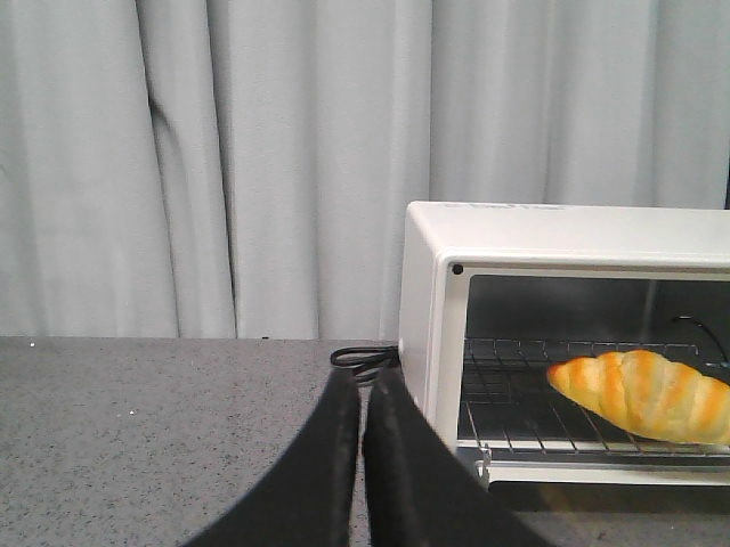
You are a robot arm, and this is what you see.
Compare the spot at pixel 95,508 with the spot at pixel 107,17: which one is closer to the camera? spot at pixel 95,508
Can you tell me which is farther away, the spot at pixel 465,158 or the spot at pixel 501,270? spot at pixel 465,158
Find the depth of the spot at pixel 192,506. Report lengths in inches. 17.2
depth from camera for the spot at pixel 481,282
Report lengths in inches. 17.7
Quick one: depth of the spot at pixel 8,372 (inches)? 24.9
